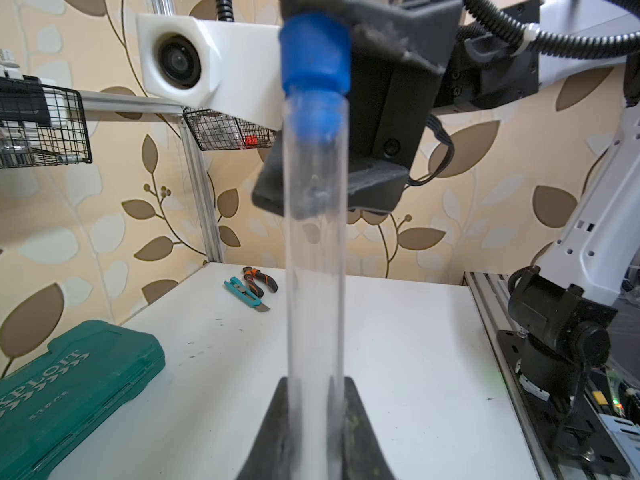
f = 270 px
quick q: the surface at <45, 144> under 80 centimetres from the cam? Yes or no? Yes.
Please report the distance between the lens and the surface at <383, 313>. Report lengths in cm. 53.9 centimetres.
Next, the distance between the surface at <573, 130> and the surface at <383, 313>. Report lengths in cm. 49.0 centimetres.
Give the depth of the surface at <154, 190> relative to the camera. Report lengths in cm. 66.0 centimetres.
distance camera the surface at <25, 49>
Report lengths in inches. 16.8 inches.
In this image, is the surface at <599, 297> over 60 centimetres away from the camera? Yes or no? No.
